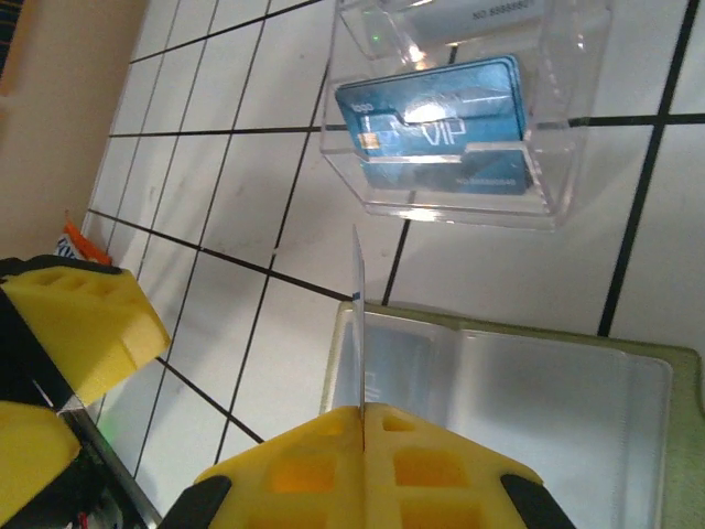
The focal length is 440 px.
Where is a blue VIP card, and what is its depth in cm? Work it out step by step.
Pixel: (422, 118)
Opposite edges: (425, 70), (441, 190)
Span in the image = √((441 - 425)² + (190 - 70)²) = 121 px
Actual span ≈ 5.3 cm
Distance = focal length · actual span / span in the image = 440 · 5.3 / 121 = 19.3 cm
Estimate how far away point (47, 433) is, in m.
0.106
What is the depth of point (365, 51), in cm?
21.7
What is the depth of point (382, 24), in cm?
20.3
